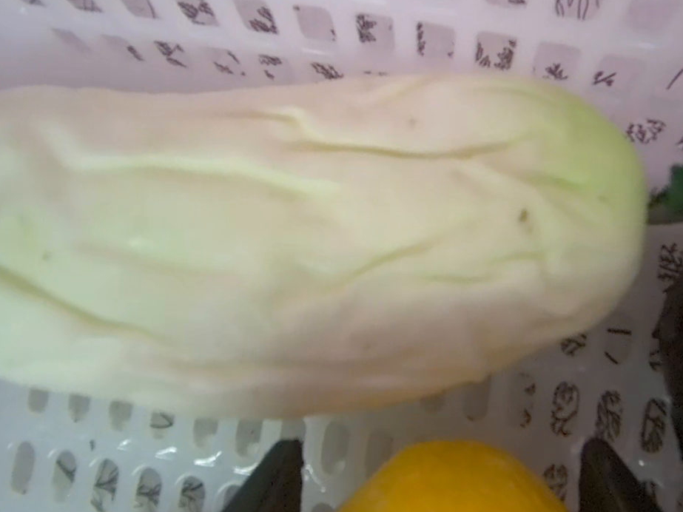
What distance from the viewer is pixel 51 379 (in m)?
0.081

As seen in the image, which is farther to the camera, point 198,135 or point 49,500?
point 49,500

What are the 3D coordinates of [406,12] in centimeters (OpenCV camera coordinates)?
(1.0, -3.6, 7.4)

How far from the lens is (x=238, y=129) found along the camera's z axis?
0.078m

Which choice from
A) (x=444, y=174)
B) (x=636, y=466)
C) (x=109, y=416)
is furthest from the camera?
(x=109, y=416)

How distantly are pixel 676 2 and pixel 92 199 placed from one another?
8.6cm

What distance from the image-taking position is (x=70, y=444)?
13.6 centimetres

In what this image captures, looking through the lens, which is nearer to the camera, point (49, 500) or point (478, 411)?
point (478, 411)

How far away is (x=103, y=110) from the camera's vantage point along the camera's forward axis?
8.3 centimetres

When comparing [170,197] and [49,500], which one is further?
[49,500]

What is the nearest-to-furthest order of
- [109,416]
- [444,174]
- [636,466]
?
[444,174]
[636,466]
[109,416]

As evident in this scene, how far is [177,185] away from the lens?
0.249 ft

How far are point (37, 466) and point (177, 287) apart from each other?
0.288 feet

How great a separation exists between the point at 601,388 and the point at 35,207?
0.357ft

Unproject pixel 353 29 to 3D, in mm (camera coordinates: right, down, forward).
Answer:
(2, -36, 81)

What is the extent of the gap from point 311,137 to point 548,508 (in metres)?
0.064

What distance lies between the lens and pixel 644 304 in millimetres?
103

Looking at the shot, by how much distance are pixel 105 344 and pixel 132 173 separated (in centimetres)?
2.2

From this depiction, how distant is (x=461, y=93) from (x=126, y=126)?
5.1cm

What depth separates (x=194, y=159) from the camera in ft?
0.251

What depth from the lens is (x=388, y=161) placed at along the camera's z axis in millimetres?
71

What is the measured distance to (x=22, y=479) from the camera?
0.454 feet

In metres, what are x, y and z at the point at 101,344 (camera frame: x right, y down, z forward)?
(-0.031, 0.010, 0.077)
